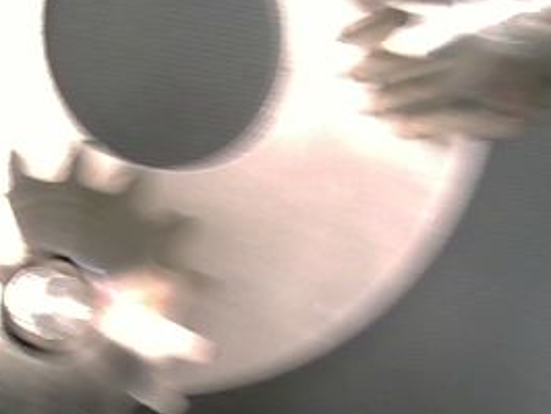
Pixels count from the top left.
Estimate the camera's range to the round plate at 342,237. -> 17.4 centimeters
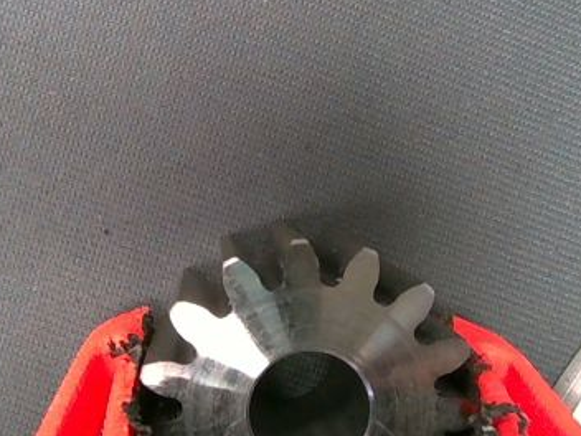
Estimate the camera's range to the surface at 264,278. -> 7.9 centimeters
